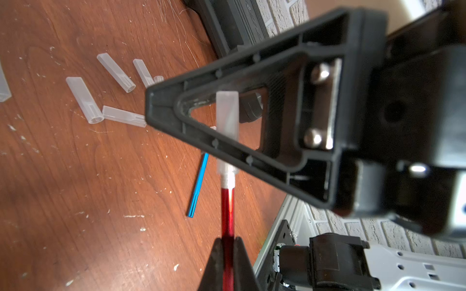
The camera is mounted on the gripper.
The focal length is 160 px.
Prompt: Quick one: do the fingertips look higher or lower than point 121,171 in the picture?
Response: lower

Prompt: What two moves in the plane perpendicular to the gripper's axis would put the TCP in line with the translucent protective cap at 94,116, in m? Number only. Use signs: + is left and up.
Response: (0.124, 0.046)

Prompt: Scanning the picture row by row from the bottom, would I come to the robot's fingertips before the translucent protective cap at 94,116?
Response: yes

